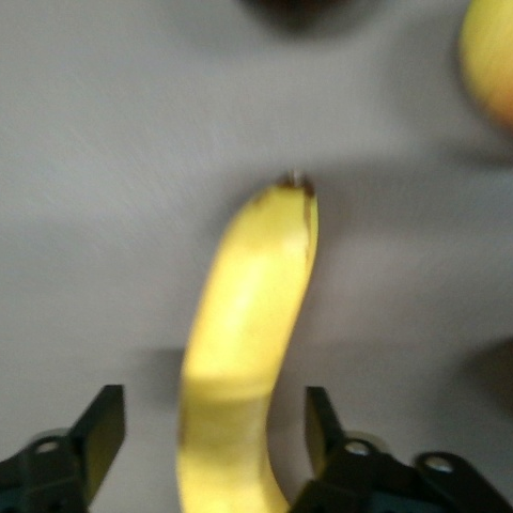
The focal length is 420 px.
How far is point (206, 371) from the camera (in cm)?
15.4
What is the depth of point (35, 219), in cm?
18.7
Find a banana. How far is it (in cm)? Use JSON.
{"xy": [255, 285], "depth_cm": 14.9}
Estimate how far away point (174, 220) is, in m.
0.179
